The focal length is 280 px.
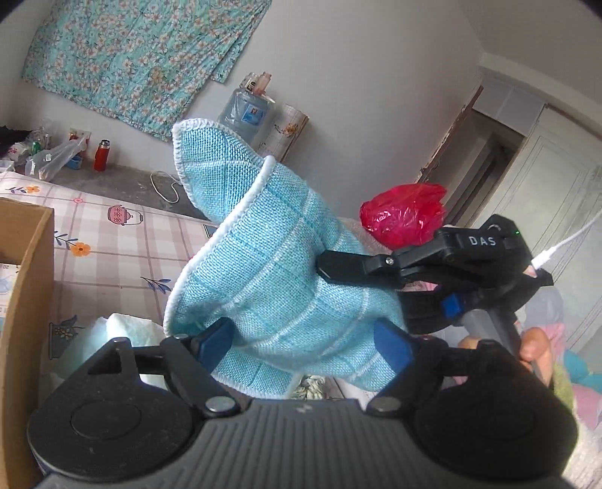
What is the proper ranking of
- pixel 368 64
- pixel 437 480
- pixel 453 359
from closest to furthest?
pixel 437 480, pixel 453 359, pixel 368 64

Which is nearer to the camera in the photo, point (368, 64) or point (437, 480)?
point (437, 480)

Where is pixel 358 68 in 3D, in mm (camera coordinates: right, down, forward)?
(414, -1414, 1764)

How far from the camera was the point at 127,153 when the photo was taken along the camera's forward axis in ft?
4.873

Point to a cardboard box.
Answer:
(26, 301)

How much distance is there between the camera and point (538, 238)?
6.233ft

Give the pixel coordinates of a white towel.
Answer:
(124, 327)

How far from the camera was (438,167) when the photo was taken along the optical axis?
9.445ft

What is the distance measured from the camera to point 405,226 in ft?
2.646

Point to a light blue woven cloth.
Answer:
(271, 263)

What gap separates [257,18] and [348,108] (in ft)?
3.237

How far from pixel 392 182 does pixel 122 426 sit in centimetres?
289.1

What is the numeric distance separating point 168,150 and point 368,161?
1.661m

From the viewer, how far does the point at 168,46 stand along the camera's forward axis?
3.857 ft

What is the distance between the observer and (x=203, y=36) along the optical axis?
48.52 inches

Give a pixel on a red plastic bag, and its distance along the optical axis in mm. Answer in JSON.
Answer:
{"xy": [403, 214], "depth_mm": 800}

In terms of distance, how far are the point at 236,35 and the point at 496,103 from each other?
262.9 centimetres

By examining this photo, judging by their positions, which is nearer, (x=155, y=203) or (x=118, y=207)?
(x=118, y=207)

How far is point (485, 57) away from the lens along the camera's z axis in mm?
1929

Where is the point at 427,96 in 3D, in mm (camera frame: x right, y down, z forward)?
(1147, -1480, 2136)

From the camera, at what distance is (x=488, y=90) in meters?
2.195
